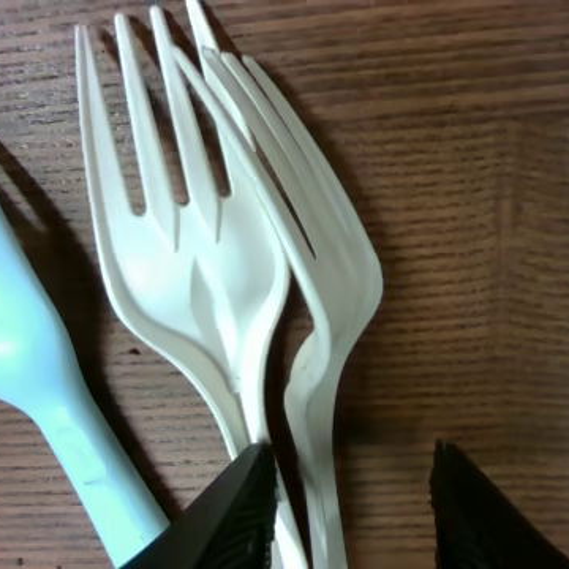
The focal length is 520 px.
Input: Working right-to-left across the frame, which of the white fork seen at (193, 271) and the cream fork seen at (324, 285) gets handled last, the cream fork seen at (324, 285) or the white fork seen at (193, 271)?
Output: the white fork
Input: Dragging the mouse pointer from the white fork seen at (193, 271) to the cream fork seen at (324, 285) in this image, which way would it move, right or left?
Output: right
